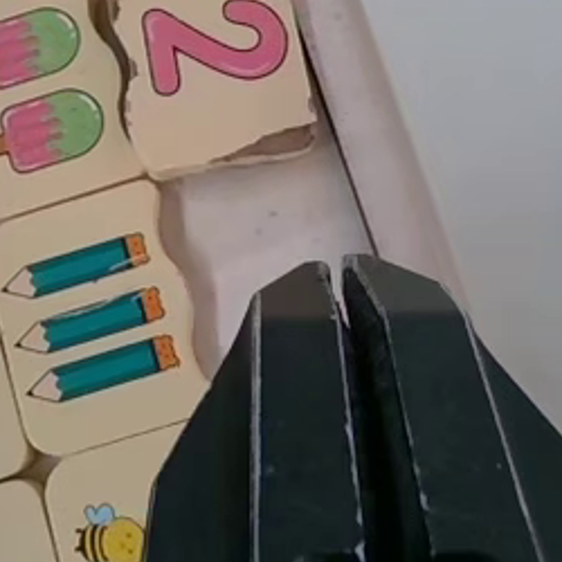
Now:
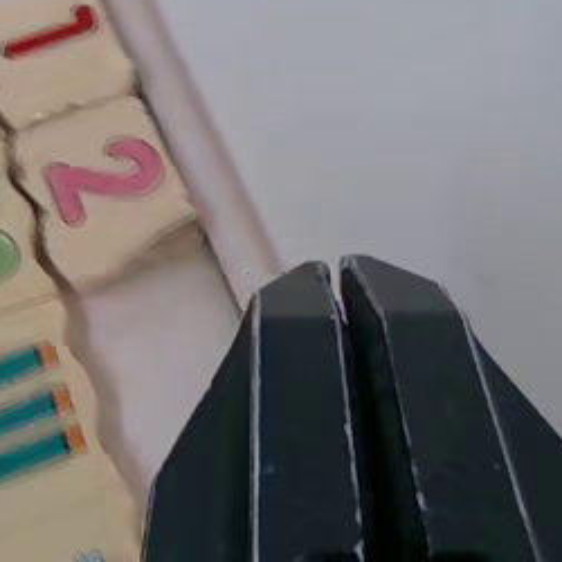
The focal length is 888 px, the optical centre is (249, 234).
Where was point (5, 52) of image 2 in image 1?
out of view
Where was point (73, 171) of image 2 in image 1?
[171, 26]
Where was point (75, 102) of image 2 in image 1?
out of view
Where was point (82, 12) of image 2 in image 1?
out of view
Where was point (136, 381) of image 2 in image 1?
[234, 285]
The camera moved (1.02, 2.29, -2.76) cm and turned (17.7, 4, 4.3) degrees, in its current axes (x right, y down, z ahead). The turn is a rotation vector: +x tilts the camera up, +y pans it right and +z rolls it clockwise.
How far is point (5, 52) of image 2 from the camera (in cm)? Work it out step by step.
In image 1: out of view, so can't triangulate
Depth by eye ≈ 18.3 cm
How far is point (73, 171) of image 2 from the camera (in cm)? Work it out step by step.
In image 1: (171, 26)
Lens distortion: small
With the camera's turn undone = (171, 26) rotated by (-17.7, -4, -4.3) degrees = (105, 312)
Parallax in y = 312 − 171 = 141 px
Pixels from centre = 312 − 234 = 78 px
Depth = (focal length × move down − pixels from centre × move ahead) / parallax = (888 × 2.29 − 78 × (-2.76)) / 141 = (2033.52 − (-215.28)) / 141 = 2248.8 / 141 = 15.9 cm
